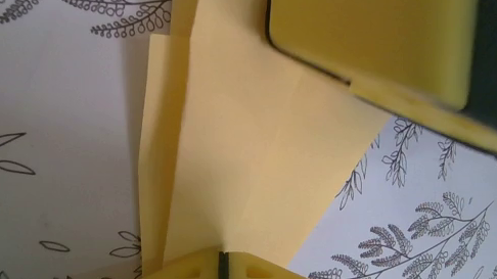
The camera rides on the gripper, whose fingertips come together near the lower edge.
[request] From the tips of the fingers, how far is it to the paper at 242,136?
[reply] 0.03 metres
